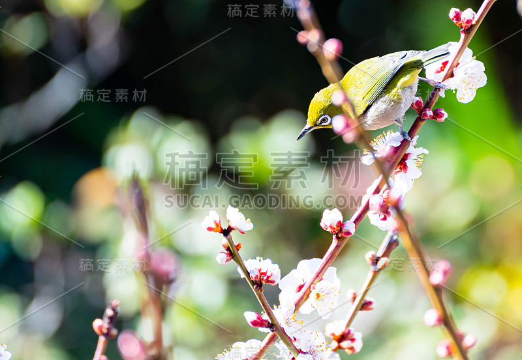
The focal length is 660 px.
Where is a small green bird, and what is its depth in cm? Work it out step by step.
Pixel: (375, 90)
Edge pixels: (297, 139), (448, 53)
Span in pixels = sqrt((448 - 297)**2 + (139 - 53)**2) = 174 px
True span ~ 12.4 cm
Distance from the camera = focal length * true span / span in pixels = 660 * 12.4 / 174 = 47.0 cm
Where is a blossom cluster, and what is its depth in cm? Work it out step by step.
Pixel: (400, 181)
Edge pixels: (380, 228), (400, 133)
Span in pixels = sqrt((400 - 380)**2 + (228 - 133)**2) = 97 px
True span ~ 5.3 cm
Distance from the camera = focal length * true span / span in pixels = 660 * 5.3 / 97 = 36.1 cm
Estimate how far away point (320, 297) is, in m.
0.38
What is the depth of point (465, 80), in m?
0.40
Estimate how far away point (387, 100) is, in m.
0.46
